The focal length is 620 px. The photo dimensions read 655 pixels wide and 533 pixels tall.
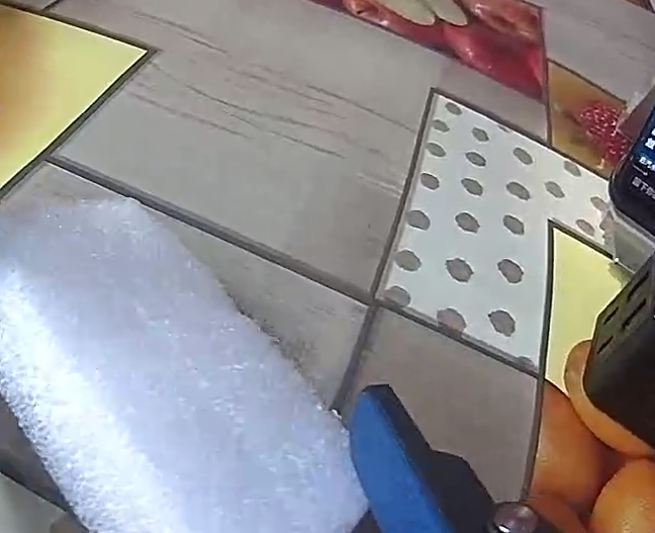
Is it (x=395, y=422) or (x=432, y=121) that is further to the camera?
(x=432, y=121)

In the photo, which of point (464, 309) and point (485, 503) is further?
point (464, 309)

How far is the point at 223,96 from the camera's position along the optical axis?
212 millimetres

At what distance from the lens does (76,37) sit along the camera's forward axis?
21.3 cm

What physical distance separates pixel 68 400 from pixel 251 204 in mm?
93

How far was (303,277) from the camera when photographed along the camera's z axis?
0.559ft

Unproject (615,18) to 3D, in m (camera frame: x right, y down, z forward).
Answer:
(0.212, -0.165, 0.383)

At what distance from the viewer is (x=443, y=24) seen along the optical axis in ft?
0.98

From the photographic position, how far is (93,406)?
0.10 meters

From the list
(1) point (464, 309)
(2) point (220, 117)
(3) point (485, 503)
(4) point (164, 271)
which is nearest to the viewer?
(3) point (485, 503)

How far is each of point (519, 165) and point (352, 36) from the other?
92mm

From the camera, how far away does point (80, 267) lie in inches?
4.79

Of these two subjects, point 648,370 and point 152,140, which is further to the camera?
point 152,140

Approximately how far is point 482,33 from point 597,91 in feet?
0.23

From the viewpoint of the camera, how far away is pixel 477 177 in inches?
8.80

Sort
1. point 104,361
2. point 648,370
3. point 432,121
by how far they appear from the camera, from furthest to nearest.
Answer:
1. point 432,121
2. point 648,370
3. point 104,361

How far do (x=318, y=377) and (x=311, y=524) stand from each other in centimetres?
5.0

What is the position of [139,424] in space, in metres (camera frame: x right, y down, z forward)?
(-0.032, 0.028, 0.104)

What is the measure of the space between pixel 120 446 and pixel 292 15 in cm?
21.7

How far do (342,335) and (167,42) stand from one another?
0.14m

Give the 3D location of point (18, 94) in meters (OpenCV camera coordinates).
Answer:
(-0.101, -0.058, 0.184)

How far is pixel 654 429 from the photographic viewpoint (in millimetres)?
165

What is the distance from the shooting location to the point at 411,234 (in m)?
0.19
